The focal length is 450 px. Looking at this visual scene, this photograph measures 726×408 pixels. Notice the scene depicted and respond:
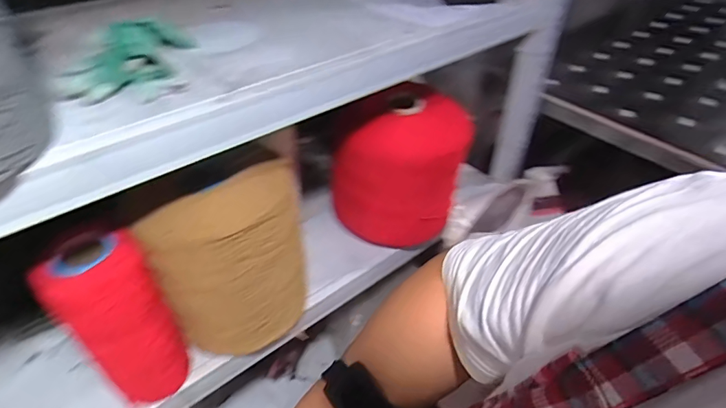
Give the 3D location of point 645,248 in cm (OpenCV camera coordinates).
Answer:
(13.0, 2.1, 20.9)

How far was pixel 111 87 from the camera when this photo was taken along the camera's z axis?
1.731 feet

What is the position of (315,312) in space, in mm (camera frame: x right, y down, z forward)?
(-91, 205, 859)

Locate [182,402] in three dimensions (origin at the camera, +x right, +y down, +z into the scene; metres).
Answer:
(-0.293, 0.323, 0.735)

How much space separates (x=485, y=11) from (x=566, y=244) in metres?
0.684

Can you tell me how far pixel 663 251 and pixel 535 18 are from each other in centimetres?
84.4

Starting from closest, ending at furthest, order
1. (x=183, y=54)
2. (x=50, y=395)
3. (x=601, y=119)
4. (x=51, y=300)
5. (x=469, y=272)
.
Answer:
(x=469, y=272), (x=51, y=300), (x=183, y=54), (x=50, y=395), (x=601, y=119)

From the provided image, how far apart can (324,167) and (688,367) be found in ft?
3.176

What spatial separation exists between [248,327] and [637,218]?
2.094 feet

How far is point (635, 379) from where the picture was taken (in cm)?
18.5

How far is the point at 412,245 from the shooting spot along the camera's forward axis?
3.146ft

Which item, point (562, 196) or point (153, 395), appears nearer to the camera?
point (153, 395)

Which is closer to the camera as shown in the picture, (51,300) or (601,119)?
(51,300)

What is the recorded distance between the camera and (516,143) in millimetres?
1242

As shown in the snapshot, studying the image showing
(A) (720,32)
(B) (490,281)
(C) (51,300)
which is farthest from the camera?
(A) (720,32)

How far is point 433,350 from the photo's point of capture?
0.361 m

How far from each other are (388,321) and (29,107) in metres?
0.392

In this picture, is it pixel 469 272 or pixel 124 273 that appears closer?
pixel 469 272

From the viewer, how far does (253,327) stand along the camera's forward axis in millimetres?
743

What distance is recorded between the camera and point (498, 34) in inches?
33.78

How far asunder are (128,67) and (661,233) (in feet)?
1.843

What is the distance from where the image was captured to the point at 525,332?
0.259 meters

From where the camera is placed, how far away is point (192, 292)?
2.107 ft
